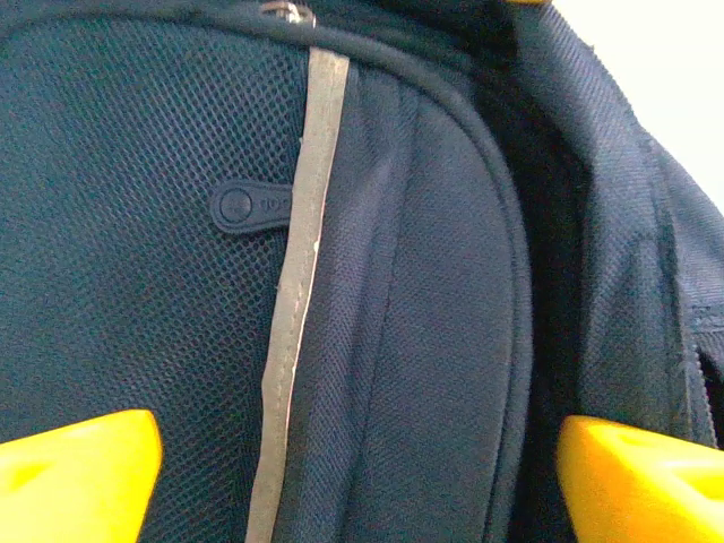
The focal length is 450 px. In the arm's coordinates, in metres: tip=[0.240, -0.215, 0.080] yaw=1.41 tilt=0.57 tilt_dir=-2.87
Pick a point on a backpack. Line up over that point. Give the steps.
Backpack: pixel (365, 240)
Where the gripper would land: (372, 421)
Offset right in the picture ≈ -0.001 m
Offset up in the picture ≈ 0.043 m
Picture right, in the arm's axes = (cos(yaw), sin(yaw)) = (cos(1.41), sin(1.41)) = (0.160, 0.987)
Picture up, in the arm's axes = (-sin(yaw), cos(yaw)) = (-0.987, 0.160)
Move = offset right · picture right + offset up · picture up = -0.001 · (0.160, 0.987) + 0.043 · (-0.987, 0.160) = (-0.043, 0.006) m
Goal = tip + move = (0.240, -0.215) + (-0.043, 0.006) = (0.197, -0.209) m
Length of the move = √((-0.043)² + 0.006²) = 0.043 m
Already lined up (within 0.02 m)? 0.043 ≥ 0.02, so no
